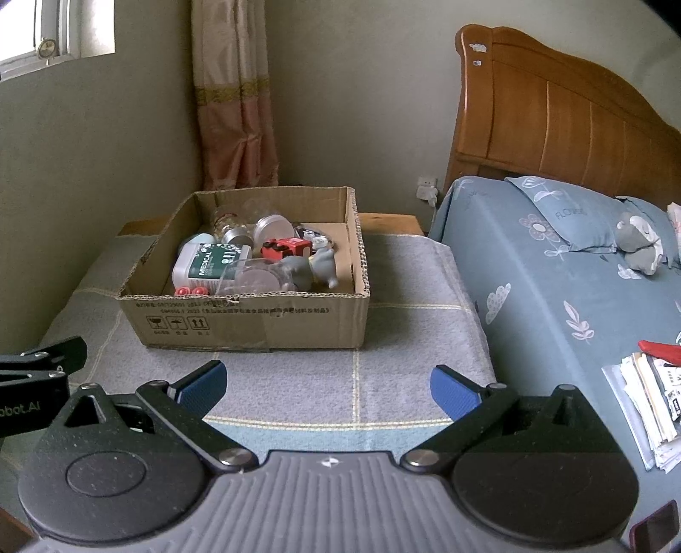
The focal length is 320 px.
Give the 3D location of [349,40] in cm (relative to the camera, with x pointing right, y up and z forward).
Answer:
(6.4, 91.7, 88.6)

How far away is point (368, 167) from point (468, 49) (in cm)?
64.9

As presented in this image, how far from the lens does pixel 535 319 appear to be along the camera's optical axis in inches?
22.11

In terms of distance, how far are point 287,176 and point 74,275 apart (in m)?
0.99

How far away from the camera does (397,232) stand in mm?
504

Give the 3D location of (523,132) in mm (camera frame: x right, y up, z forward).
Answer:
(709, 590, 905)

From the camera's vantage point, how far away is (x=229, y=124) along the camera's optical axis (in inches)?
32.32

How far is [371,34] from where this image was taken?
86.7 centimetres

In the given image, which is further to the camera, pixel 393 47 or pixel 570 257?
pixel 393 47

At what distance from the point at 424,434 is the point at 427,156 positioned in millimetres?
1204

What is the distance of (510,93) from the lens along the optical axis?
840mm

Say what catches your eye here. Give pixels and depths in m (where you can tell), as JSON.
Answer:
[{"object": "red toy car", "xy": [284, 248], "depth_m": 0.369}, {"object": "open cardboard box", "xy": [255, 325], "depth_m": 0.292}, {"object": "metal tin", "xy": [271, 228], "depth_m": 0.396}, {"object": "blue floral sheet", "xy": [553, 297], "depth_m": 0.563}, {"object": "grey checked cloth", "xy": [403, 323], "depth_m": 0.359}, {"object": "grey plush toy", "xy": [637, 242]}]

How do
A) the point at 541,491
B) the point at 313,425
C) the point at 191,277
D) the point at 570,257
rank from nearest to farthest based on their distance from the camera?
the point at 541,491
the point at 313,425
the point at 191,277
the point at 570,257

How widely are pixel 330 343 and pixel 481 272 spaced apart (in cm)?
67.1

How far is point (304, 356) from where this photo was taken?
0.32 m

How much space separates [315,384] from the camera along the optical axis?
29.7 centimetres

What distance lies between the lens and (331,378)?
302 mm

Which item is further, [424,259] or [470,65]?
[470,65]
